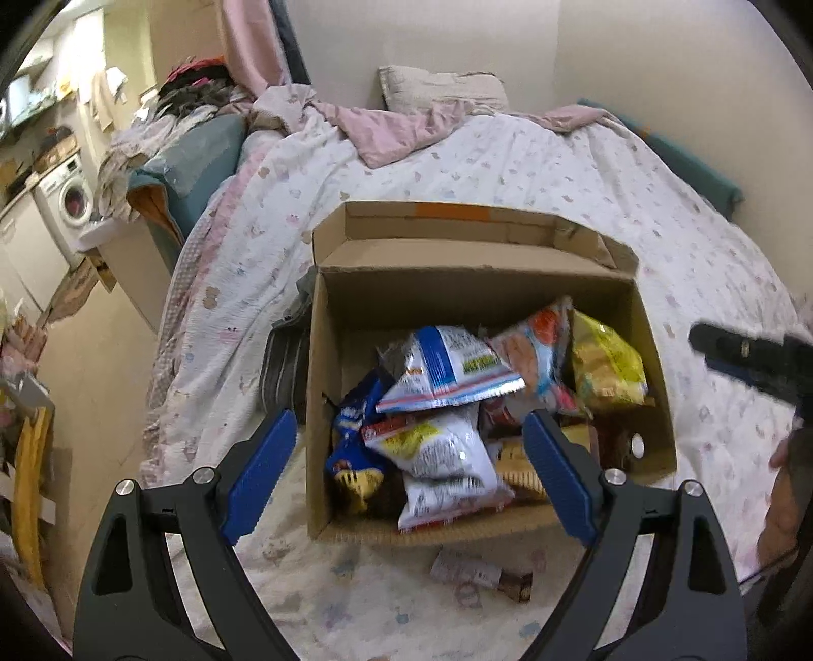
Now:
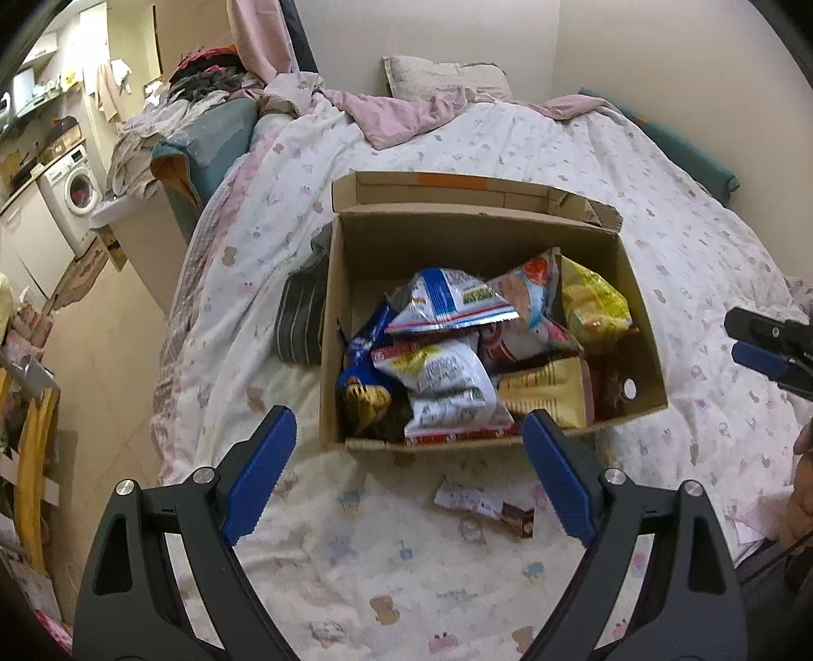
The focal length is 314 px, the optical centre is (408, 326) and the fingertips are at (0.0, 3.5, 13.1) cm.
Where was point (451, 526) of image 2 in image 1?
[447, 593]
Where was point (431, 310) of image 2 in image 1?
[428, 382]
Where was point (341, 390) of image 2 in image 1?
[330, 474]
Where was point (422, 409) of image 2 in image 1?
[417, 497]
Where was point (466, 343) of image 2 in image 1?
[466, 419]
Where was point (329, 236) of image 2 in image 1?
[313, 289]
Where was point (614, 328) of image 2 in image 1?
[628, 399]
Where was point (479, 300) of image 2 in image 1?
[481, 369]
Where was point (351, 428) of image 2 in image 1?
[342, 506]
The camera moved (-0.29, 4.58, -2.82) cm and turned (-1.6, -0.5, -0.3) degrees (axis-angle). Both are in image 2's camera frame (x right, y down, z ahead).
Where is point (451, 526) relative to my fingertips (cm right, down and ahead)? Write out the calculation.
In image 1: (447, 593)
Lens distortion: too large to triangulate
Estimated depth ~ 21.6 cm
Right of the camera ~ 3.5 cm
Down from the camera ~ 16.2 cm
Offset = (right, down, depth) - fingertips = (3.5, 16.2, 21.6) - (0.0, 3.5, 13.1) = (3.5, 12.7, 8.5) cm
Between the fingers? no
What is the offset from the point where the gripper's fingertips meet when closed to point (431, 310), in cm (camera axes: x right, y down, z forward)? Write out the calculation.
In image 1: (428, 382)
Lens distortion: small
With the camera's turn undone = (428, 382) rotated by (1.6, 0.5, 0.3) degrees = (430, 373)
Shift in y = 373 - 310 = 63 px
Pixels from centre = 373 - 326 = 47 px
Depth = (focal length * move down - pixels from centre * move ahead) / shift = (314 * 4.58 - 47 * (-2.82)) / 63 = (1438.12 - (-132.54)) / 63 = 1570.66 / 63 = 24.9 cm
Right of the camera = (x - centre x) * depth / focal length = (431 - 408) * 24.9 / 314 = 1.8 cm
Down from the camera = (y - centre y) * depth / focal length = (310 - 326) * 24.9 / 314 = -1.3 cm
Offset = (right, down, depth) - fingertips = (1.8, -1.3, 24.9) - (0.0, 3.5, 13.1) = (1.8, -4.8, 11.8) cm
Between the fingers? no
